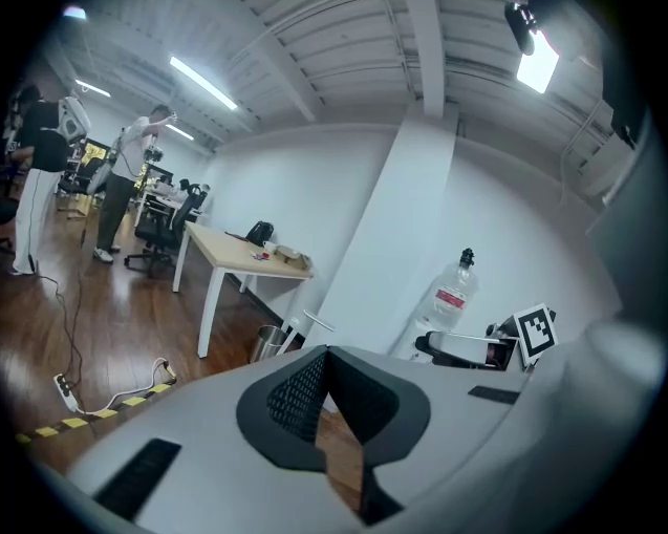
Q1. How far off is the spot at column 300, row 141 from whoever took this picture?
A1. About 2.03 m from the camera.

Q2. How far off is the spot at column 335, row 211 from whoever took this picture?
A2. About 1.63 m from the camera.

Q3. How far off is the spot at column 262, row 208 from whoever took this picture?
A3. About 2.15 m from the camera.

